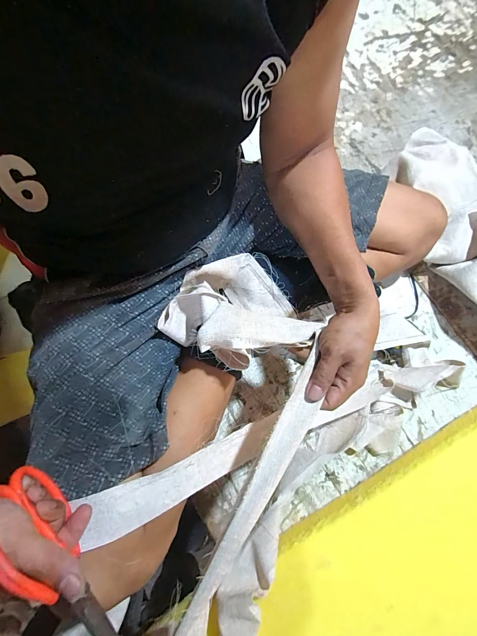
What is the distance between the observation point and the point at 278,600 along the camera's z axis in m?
0.404

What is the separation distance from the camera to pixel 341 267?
14.82 inches

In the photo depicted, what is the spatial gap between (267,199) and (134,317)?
269 mm

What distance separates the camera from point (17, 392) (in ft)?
3.991

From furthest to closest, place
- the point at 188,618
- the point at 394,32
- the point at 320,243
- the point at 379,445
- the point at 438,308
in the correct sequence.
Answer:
the point at 394,32, the point at 438,308, the point at 379,445, the point at 320,243, the point at 188,618

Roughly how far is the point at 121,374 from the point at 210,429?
13.7 cm

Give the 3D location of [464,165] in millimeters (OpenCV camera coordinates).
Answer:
(483, -327, 623)

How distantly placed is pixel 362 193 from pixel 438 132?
39.2cm

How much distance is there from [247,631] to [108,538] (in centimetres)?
23.0

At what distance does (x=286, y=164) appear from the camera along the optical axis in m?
0.382

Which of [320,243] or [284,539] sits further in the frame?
[284,539]

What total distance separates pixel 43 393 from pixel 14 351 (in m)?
1.166

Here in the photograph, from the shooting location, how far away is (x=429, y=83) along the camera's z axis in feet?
2.272

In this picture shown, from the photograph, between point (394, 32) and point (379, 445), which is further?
point (394, 32)

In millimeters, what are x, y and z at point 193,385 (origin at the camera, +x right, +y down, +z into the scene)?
(-62, 92, 398)

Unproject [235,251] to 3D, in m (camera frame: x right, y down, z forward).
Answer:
(-0.005, -0.104, 0.456)

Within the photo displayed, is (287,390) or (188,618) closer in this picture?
(188,618)

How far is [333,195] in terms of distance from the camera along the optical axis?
37.9 cm

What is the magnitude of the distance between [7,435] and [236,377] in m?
1.164

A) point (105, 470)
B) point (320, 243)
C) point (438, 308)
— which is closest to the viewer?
point (105, 470)

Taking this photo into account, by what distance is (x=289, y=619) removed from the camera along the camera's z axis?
402 millimetres

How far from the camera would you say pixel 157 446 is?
0.333m

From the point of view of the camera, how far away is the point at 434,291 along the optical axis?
1.918ft
